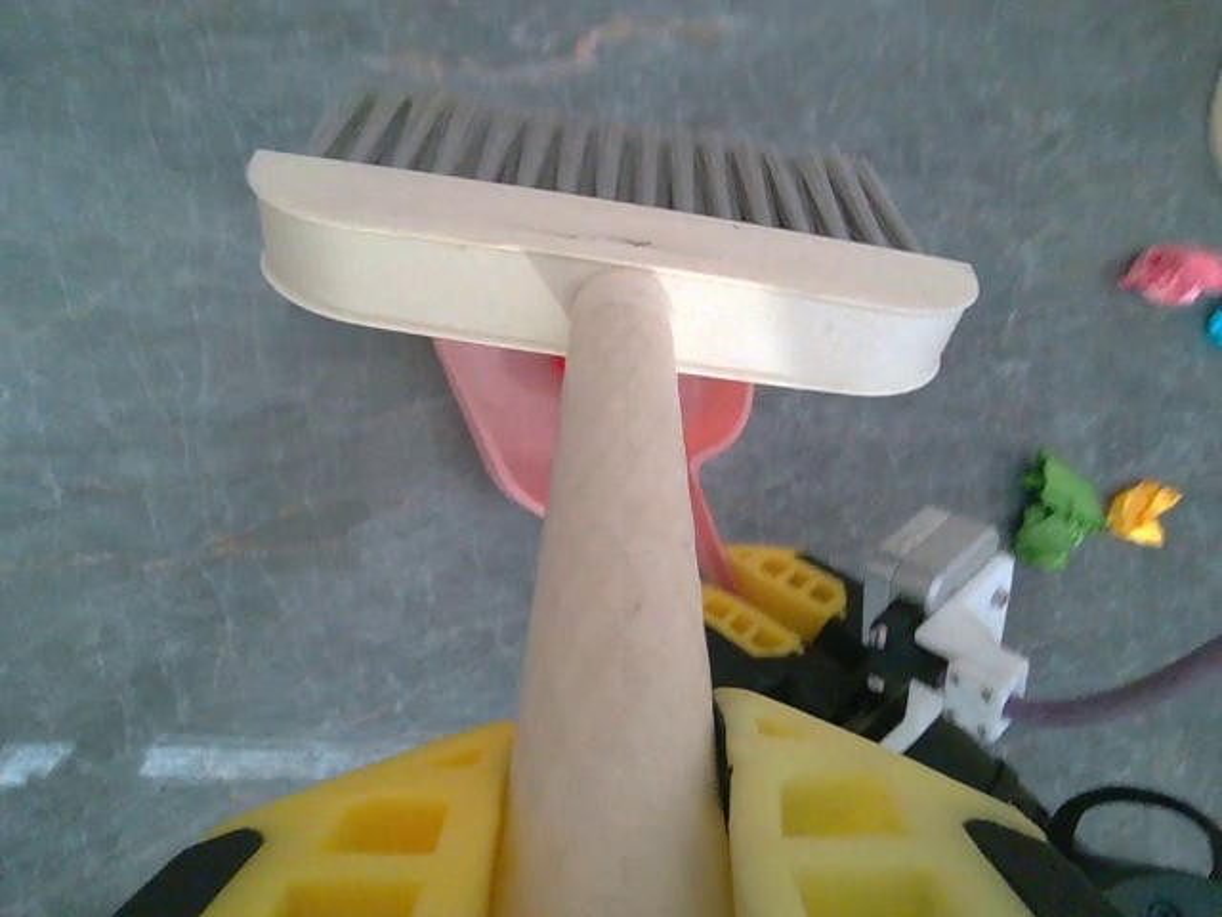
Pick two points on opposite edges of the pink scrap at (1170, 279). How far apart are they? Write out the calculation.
True size: about 4.0 cm
Opposite edges: (1170, 245), (1170, 306)
Size in the image = 306 - 245 = 61 px
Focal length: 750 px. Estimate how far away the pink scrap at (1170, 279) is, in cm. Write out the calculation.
Distance from the camera = focal length * true size / size in the image = 750 * 4.0 / 61 = 49.2 cm
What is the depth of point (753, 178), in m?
0.181
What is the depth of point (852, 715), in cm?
25.8
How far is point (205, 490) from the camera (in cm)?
28.5
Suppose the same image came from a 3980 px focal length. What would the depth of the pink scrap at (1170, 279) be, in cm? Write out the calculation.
Distance from the camera = focal length * true size / size in the image = 3980 * 4.0 / 61 = 261.0 cm
